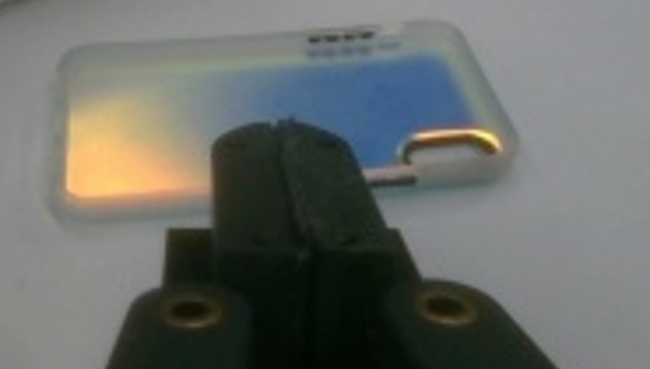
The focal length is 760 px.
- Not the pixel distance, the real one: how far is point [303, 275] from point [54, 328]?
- 13.9 centimeters
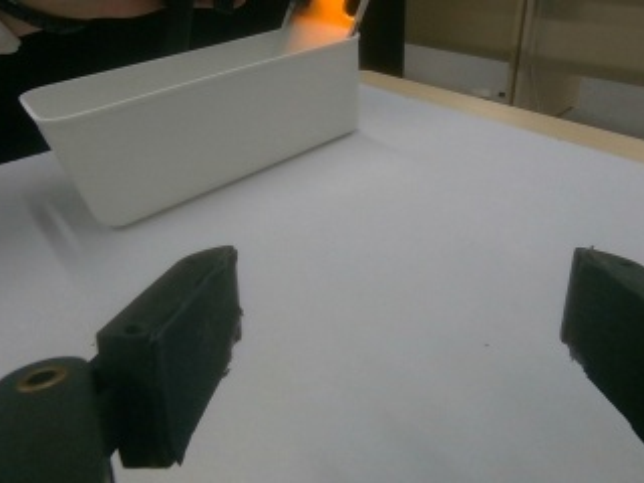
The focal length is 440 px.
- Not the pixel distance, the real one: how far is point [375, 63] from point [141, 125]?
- 102.3 centimeters
